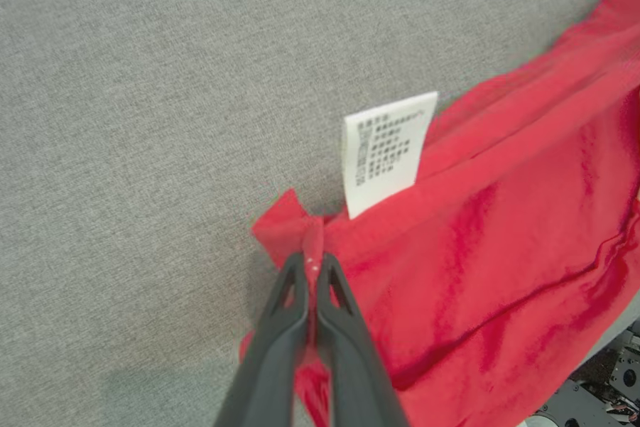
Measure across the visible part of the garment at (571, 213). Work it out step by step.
Actual size ≈ 16.6 cm
Edge pixels: (476, 87), (632, 295)
Size in the image = √((632 - 476)² + (295 - 87)²) = 260 px
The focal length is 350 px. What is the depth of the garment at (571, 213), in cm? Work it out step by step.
Depth = focal length · actual size / size in the image = 350 · 16.6 / 260 = 22.3 cm
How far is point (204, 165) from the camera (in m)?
0.183
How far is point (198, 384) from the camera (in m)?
0.178
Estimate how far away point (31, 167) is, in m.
0.170
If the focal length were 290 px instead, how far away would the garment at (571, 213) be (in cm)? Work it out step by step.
Depth = focal length · actual size / size in the image = 290 · 16.6 / 260 = 18.5 cm
